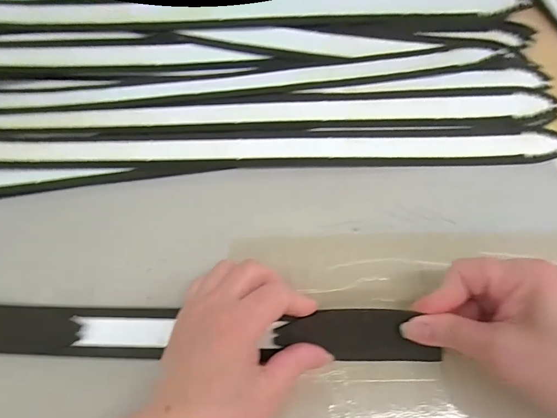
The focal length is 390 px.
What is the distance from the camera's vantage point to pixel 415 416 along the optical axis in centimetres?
25.8

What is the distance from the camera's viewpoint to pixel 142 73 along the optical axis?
0.385 metres

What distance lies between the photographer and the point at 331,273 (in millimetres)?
304

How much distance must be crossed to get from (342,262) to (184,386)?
0.151m

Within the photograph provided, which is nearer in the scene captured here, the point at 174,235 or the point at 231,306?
the point at 231,306

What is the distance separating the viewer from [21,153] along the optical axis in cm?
32.3

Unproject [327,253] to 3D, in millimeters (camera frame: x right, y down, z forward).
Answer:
(38, 35, 309)

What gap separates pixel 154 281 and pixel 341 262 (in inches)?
5.78

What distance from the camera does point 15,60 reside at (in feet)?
1.174

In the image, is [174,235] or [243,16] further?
[243,16]

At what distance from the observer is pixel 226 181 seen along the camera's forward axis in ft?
1.073

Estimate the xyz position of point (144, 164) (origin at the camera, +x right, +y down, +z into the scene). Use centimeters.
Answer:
(-11.9, -3.9, 33.4)

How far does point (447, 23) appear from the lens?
0.388 metres

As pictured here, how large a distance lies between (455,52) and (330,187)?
0.628 feet

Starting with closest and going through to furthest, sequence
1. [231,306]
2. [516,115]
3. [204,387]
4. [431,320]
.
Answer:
[204,387], [231,306], [431,320], [516,115]

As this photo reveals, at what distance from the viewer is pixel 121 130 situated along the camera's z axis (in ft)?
1.136

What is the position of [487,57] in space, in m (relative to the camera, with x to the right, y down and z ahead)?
(0.196, -0.143, 0.379)

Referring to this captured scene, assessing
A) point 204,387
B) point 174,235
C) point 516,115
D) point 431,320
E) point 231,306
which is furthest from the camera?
point 516,115

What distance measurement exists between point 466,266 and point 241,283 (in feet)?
0.474

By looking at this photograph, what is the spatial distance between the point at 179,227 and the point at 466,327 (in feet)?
0.703

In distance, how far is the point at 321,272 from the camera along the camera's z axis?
30.3cm

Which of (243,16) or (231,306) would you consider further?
(243,16)

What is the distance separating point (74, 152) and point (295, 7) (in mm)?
251
